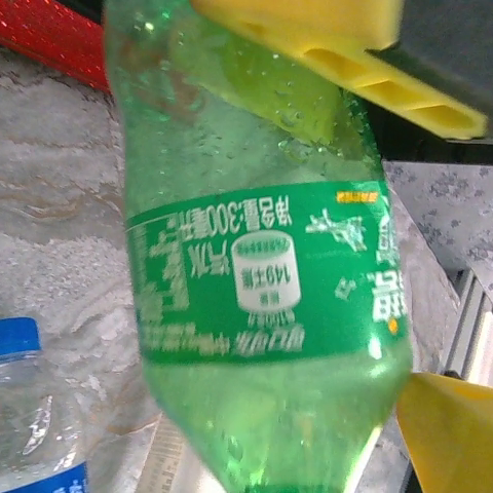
With image rows numbered from the top starting at zero, is the row number of the blue-capped bottle at (35, 456) smaller than that of the blue cap at (8, 336)?
no
Coming at the blue-capped bottle at (35, 456) from the side opposite the gripper: is that from the right or left in the image?
left
